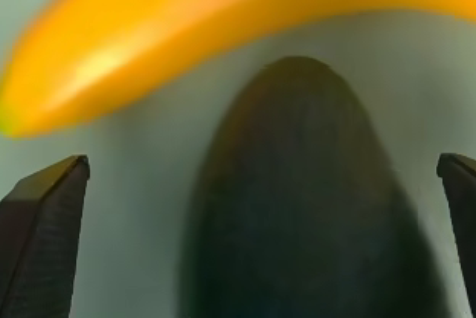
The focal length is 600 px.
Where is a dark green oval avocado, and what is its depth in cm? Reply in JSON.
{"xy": [305, 233], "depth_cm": 14.2}
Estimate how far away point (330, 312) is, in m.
0.144
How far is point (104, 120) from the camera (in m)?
0.163
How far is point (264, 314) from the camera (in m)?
0.145
